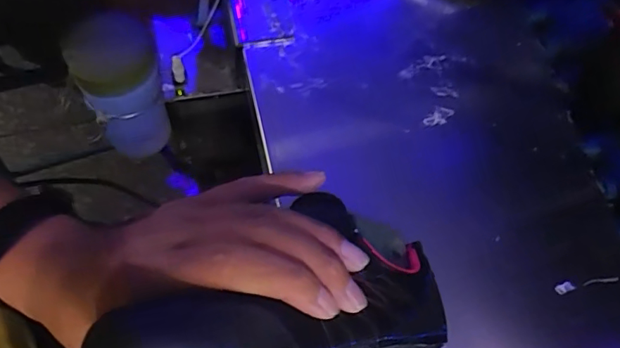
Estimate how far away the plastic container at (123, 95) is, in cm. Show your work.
Endpoints: (97, 14), (146, 158)
True size ≈ 14.6 cm
Size in the image = sqrt((146 - 97)^2 + (158 - 14)^2) = 152 px
Focal length ≈ 510 px
Distance from the camera = focal length * true size / size in the image = 510 * 14.6 / 152 = 49.0 cm
